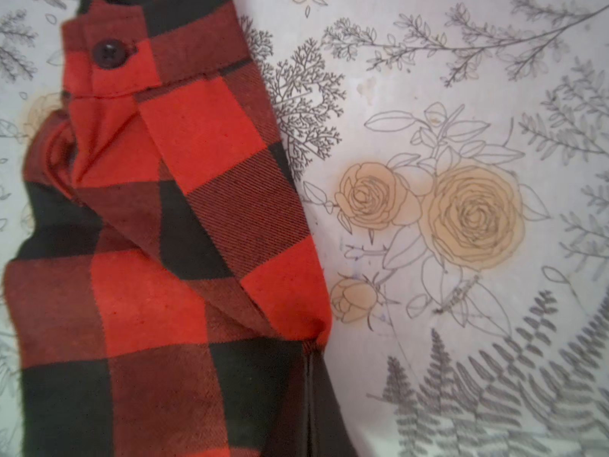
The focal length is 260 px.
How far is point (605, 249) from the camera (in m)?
0.099
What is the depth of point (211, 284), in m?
0.101
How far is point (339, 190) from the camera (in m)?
0.107
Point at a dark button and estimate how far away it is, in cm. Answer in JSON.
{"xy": [109, 51], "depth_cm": 10.7}
